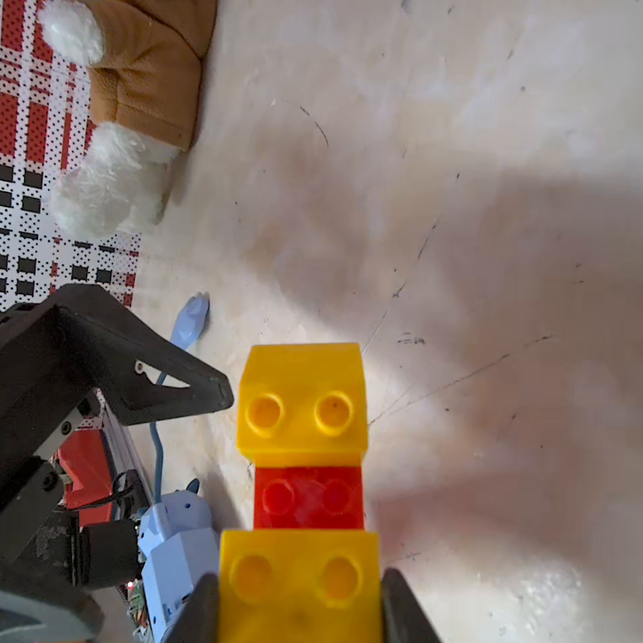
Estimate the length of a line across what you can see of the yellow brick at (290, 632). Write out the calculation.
Physical size ≈ 3.0 cm
Edges: (218, 632), (381, 632)
Size in the image = 381 − 218 = 163 px
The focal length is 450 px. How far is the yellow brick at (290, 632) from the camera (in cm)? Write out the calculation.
Distance = focal length × physical size ÷ size in the image = 450 × 3.0 ÷ 163 = 8.3 cm
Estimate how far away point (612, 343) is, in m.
0.136
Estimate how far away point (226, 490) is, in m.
0.350
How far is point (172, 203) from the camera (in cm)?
50.0
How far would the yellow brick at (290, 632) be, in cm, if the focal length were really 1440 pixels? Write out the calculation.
Distance = focal length × physical size ÷ size in the image = 1440 × 3.0 ÷ 163 = 26.5 cm
